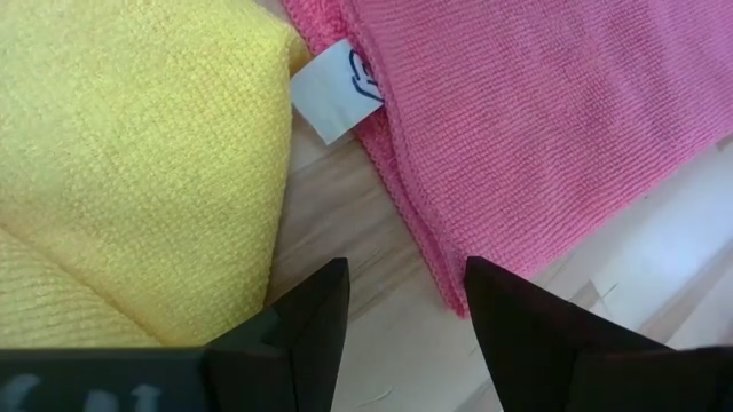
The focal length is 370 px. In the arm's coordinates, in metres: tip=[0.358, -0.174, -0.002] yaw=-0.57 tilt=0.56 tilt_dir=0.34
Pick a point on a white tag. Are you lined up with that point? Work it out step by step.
White tag: pixel (338, 94)
Spot straight below the gripper: (398, 273)
Offset right in the picture ≈ -0.024 m
Offset up in the picture ≈ 0.048 m
Picture right, in the arm's axes = (cos(yaw), sin(yaw)) = (cos(-0.57), sin(-0.57)) = (0.842, -0.540)
Picture up, in the arm's axes = (-sin(yaw), cos(yaw)) = (0.540, 0.842)
Move = offset right * picture right + offset up * picture up = -0.024 * (0.842, -0.540) + 0.048 * (0.540, 0.842) = (0.006, 0.053) m
Target = tip + move = (0.358, -0.174) + (0.006, 0.053) = (0.364, -0.121) m
Distance to move = sqrt(0.006^2 + 0.053^2) = 0.053 m
Lined up (within 0.02 m)? 0.053 >= 0.02, so no
